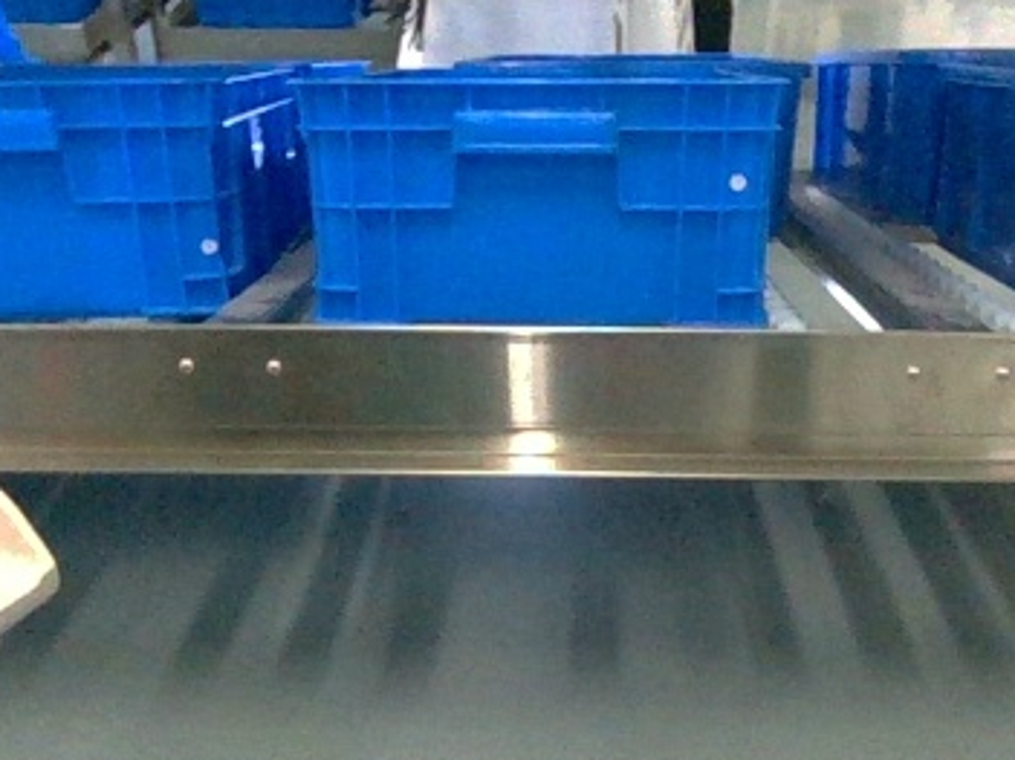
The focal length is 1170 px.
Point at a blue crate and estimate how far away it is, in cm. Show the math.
Location: (484, 195)
Edge pixels: (315, 194), (768, 200)
Size in the image = √((768 - 315)² + (200 - 194)²) = 453 px
True size ≈ 29.7 cm
Depth = focal length · true size / size in the image = 1170 · 29.7 / 453 = 76.7 cm
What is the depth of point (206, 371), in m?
0.744
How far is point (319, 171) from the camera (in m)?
0.751
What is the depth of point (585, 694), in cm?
101.5
